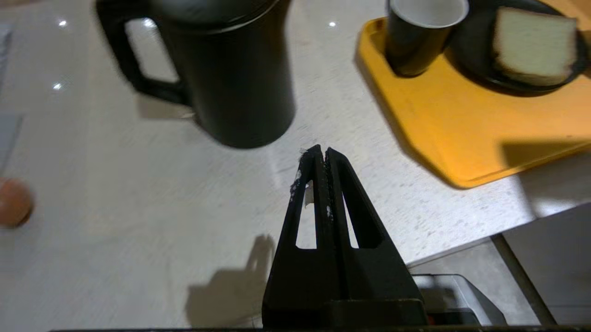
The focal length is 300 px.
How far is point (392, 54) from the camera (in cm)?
41.9
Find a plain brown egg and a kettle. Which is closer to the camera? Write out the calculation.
Plain brown egg: at (13, 201), depth ≈ 32.4 cm
Kettle: at (231, 68), depth ≈ 26.6 cm
Depths: 26.6 < 32.4
Answer: kettle
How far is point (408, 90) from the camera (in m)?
0.425
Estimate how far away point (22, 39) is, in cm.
46.8
